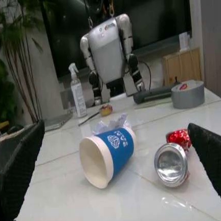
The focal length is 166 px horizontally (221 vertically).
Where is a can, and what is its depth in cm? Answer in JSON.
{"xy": [174, 160], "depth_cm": 27.7}
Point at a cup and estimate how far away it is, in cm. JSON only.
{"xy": [107, 156], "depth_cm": 31.7}
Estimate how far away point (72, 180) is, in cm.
40.2
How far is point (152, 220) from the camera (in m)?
0.24
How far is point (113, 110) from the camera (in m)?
0.83
